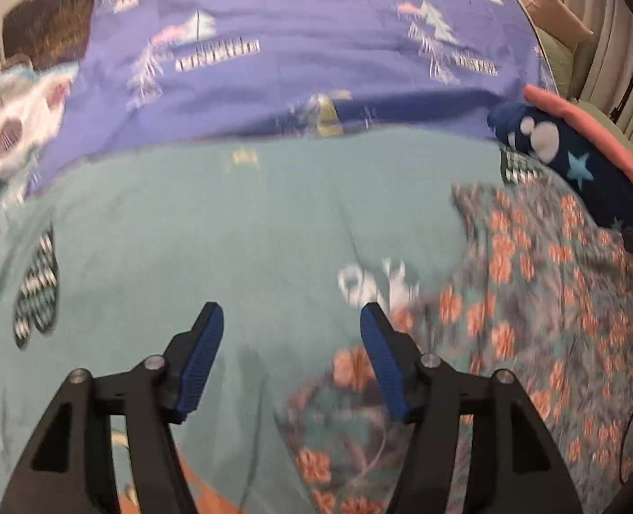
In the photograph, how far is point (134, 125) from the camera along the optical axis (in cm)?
31.8

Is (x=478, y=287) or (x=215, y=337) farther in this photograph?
(x=478, y=287)

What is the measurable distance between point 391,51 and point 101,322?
59.2 cm

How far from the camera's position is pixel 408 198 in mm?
187

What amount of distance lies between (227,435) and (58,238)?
0.27 metres

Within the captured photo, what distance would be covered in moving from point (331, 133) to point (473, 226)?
242 millimetres

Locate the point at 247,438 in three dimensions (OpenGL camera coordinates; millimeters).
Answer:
(-30, -88, -108)

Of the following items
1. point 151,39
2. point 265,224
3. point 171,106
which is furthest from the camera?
point 151,39

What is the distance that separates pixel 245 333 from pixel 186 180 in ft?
0.46

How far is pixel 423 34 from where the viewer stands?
43.2 centimetres

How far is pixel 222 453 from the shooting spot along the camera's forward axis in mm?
105

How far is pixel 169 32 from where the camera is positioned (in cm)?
39.8

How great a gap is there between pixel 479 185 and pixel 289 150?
6.48 inches

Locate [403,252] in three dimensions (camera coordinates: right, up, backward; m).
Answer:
(0.052, 0.002, -0.160)

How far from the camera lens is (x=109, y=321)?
0.498 ft

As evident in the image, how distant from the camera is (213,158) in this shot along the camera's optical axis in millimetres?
219

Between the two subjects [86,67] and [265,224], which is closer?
[265,224]

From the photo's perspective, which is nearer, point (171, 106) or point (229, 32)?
point (171, 106)

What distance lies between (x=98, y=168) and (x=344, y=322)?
12.22 inches

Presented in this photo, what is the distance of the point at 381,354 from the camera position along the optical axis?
0.291 ft

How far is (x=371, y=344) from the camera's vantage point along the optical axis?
0.10 m

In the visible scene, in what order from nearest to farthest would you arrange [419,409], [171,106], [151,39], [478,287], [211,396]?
1. [419,409]
2. [211,396]
3. [478,287]
4. [171,106]
5. [151,39]

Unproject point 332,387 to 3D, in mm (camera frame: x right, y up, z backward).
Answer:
(8, -59, -114)
